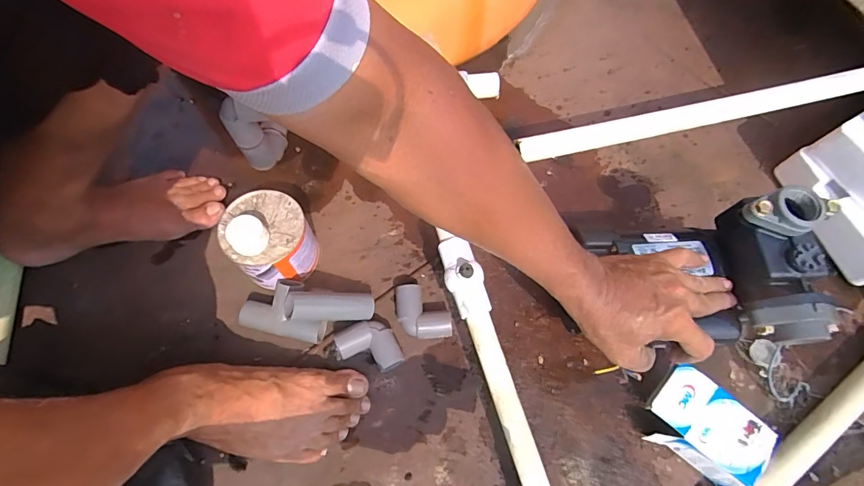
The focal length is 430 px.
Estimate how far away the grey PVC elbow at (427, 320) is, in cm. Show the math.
Edge pixels: (395, 313), (450, 313)
Physical span ≈ 7.0 cm
Apparent span = 450 - 395 = 55 px
Distance from the camera = focal length · physical span / apparent span = 430 · 7.0 / 55 = 54.7 cm
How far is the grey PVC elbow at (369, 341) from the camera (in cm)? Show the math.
Edge pixels: (333, 337), (404, 356)
Physical span ≈ 9.0 cm
Apparent span = √((404 - 333)² + (356 - 337)²) = 73 px
Distance from the camera = focal length · physical span / apparent span = 430 · 9.0 / 73 = 53.0 cm
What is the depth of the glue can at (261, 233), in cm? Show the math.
Edge pixels: (255, 190), (298, 280)
Physical span ≈ 12.6 cm
Apparent span = √((298 - 255)² + (280 - 190)²) = 100 px
Distance from the camera = focal length · physical span / apparent span = 430 · 12.6 / 100 = 54.2 cm
